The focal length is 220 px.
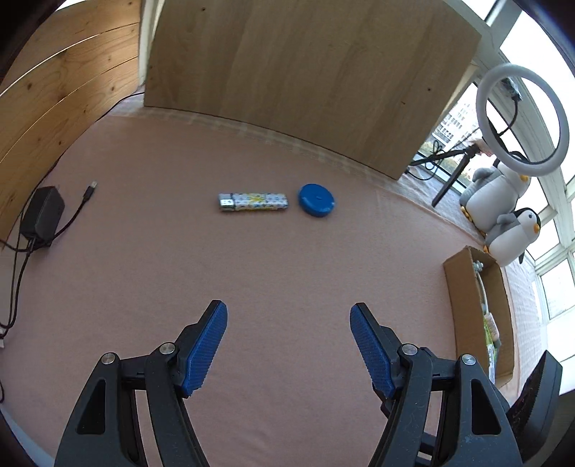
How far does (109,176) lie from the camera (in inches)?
8.91

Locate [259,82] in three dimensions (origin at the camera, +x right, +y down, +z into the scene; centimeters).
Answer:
(-5.0, -28.2, 30.8)

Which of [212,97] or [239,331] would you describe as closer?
[239,331]

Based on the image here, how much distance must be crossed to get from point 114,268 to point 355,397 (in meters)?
0.294

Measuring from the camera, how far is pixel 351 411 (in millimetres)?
182

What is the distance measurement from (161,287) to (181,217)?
87 mm

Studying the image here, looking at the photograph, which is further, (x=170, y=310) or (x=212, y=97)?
(x=212, y=97)

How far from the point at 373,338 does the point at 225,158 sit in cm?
30.8

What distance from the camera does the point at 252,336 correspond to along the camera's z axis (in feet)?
0.651

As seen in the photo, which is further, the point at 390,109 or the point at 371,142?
the point at 371,142

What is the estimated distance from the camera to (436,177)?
1.796ft

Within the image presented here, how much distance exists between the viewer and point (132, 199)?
0.224 meters

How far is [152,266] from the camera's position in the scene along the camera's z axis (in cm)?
19.8

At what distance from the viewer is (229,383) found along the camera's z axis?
0.553 feet

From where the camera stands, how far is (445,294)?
12.35 inches

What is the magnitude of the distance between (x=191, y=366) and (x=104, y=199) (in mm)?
271

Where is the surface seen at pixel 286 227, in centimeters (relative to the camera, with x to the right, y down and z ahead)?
(-0.1, -2.1, 27.5)

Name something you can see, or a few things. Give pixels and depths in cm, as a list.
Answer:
- patterned lighter [253, 203]: 26.4 cm
- whole pink mat [272, 273]: 23.9 cm
